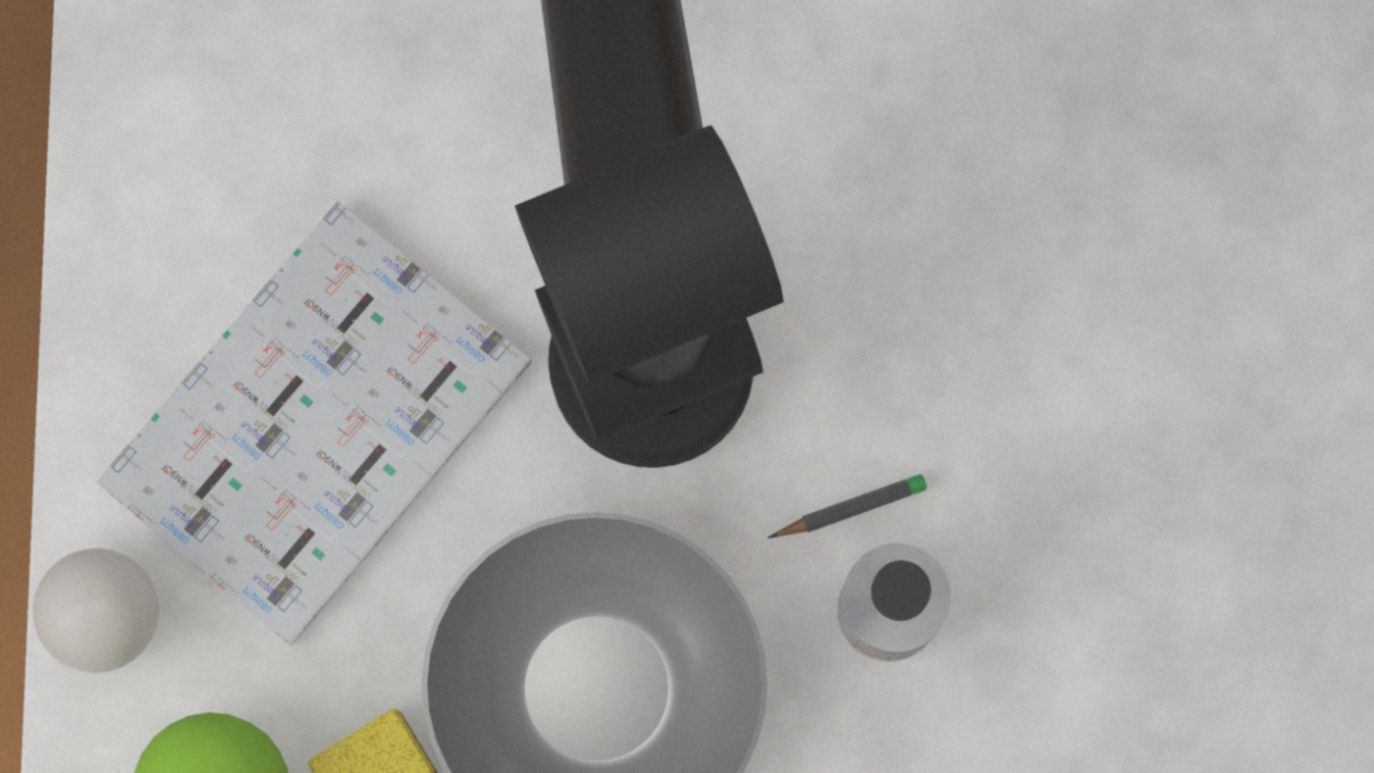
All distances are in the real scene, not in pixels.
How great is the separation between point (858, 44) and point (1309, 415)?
32.3 cm

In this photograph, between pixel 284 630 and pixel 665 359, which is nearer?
pixel 665 359

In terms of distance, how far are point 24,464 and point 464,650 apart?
913mm

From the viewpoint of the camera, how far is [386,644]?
1.801 metres

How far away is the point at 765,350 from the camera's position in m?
1.825

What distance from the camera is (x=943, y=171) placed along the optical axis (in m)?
1.840

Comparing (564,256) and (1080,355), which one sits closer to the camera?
(564,256)

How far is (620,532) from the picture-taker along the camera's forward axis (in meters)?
1.777

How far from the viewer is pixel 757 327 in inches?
71.92

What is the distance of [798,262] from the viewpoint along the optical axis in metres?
1.832

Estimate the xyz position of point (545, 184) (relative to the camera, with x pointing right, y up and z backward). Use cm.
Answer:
(-7.9, 11.2, -184.0)

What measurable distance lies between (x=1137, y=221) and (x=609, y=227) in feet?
1.678

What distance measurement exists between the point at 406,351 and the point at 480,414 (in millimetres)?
53

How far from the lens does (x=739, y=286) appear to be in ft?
4.664

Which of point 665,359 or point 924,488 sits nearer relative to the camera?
point 665,359

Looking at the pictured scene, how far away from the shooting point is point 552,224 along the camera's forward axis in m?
1.415

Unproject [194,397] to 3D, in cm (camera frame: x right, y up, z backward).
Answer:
(-26.9, -0.6, -180.9)
